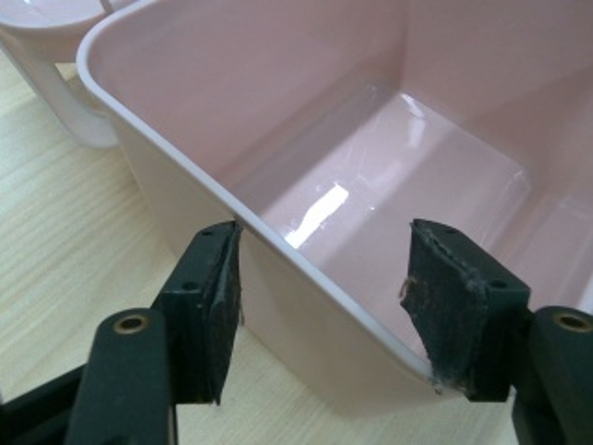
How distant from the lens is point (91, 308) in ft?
0.679

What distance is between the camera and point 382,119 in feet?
0.947

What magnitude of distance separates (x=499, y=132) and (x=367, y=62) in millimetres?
102

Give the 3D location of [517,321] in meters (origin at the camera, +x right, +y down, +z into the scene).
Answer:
(0.037, 0.017, 0.067)

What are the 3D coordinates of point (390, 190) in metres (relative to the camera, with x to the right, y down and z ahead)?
(0.060, -0.021, 0.259)

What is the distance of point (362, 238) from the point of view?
0.784ft

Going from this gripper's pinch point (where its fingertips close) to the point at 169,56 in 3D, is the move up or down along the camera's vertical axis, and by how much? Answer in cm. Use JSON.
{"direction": "up", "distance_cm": 6.7}

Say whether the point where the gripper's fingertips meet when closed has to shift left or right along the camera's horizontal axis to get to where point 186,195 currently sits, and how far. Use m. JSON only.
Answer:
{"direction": "left", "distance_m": 0.039}

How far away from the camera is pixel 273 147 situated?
254 mm

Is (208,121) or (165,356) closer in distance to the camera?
(165,356)

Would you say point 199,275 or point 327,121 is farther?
point 327,121

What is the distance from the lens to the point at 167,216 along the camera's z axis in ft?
0.532

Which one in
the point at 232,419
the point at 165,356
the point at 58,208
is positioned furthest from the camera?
the point at 58,208

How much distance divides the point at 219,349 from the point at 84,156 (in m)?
0.230

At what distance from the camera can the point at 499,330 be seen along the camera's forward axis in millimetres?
68

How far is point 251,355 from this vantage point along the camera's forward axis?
0.202 m

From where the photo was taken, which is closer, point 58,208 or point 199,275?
point 199,275

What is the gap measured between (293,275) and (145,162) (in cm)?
6.0

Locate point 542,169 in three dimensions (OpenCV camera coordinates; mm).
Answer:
(160, -35, 263)

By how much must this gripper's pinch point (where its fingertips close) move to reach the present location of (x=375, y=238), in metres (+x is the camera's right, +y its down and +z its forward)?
(0.038, 0.003, 0.127)

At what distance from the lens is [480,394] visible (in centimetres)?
7.1

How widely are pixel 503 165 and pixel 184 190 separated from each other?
241 millimetres

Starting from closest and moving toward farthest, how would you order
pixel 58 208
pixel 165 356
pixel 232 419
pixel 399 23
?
pixel 165 356 < pixel 232 419 < pixel 58 208 < pixel 399 23

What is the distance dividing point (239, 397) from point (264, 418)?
15 millimetres

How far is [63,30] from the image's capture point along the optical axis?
120 mm

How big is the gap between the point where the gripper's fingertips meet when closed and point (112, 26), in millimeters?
88

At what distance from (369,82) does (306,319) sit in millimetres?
243
